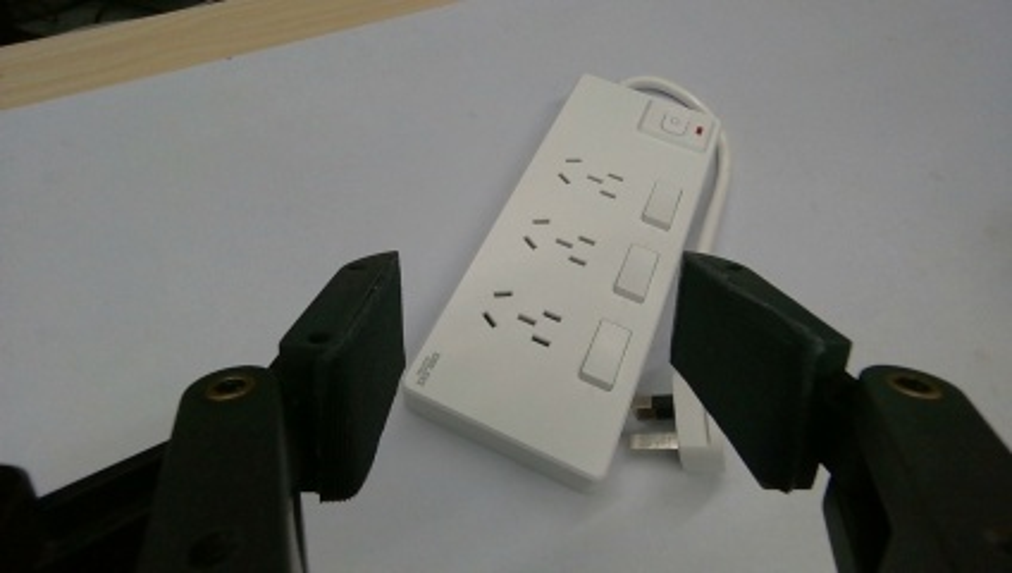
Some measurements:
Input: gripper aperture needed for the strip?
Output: 8.5 cm.
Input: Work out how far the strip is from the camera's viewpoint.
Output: 23.2 cm.
